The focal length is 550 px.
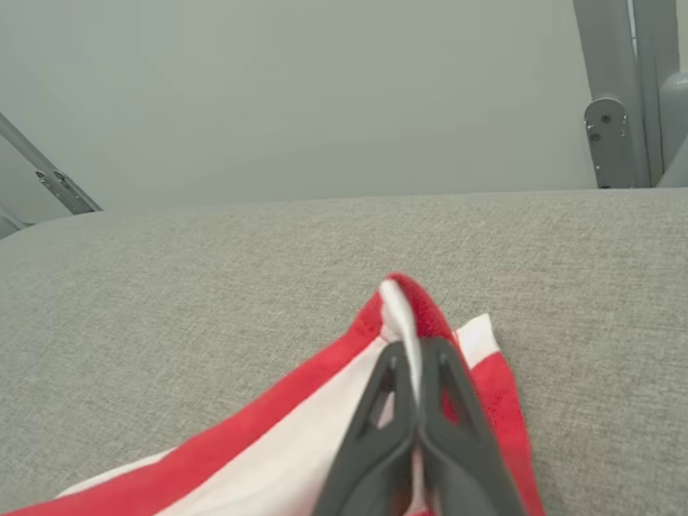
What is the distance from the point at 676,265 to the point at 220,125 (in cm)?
58.5

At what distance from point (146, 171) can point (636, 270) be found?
782 millimetres

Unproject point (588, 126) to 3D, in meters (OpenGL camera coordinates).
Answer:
(0.194, 0.105, -0.431)

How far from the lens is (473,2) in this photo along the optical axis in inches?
15.90

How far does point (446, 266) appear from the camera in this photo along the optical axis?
214 millimetres

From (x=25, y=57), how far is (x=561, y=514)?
0.857m

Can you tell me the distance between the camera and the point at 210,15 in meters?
0.547

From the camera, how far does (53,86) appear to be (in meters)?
0.790

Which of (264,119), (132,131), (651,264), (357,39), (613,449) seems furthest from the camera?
(132,131)

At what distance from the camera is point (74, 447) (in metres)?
0.232

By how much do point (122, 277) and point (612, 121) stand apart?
1.202 ft

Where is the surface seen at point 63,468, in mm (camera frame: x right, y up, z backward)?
(-114, -86, -226)

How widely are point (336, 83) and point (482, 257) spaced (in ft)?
1.197

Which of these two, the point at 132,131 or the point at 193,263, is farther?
the point at 132,131

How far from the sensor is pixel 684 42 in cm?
35.5

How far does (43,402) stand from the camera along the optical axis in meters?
0.268

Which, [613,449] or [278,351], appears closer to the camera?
[613,449]

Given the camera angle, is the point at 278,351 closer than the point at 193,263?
Yes

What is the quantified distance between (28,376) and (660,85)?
0.441 m

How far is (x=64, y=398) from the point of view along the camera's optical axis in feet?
0.862

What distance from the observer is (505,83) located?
439 millimetres

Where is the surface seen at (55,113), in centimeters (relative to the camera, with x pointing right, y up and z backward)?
(-41.4, 20.6, -84.9)

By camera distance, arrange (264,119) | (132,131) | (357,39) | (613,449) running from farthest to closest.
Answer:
(132,131) → (264,119) → (357,39) → (613,449)
